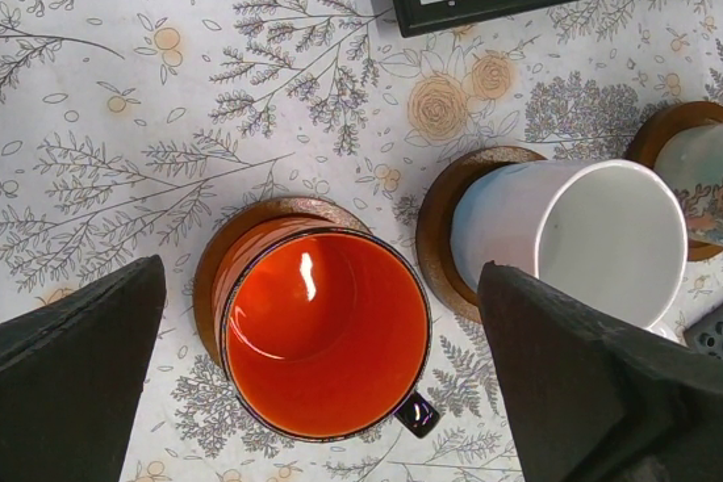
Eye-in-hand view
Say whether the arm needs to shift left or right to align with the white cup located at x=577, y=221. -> right
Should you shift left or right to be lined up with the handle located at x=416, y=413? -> right
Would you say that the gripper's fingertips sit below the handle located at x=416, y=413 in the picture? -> no
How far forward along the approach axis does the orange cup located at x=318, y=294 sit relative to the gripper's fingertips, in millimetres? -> 80
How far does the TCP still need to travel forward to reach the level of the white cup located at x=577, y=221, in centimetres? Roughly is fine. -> 13
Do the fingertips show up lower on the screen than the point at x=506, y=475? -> no
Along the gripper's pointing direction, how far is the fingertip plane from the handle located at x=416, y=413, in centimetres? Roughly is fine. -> 1
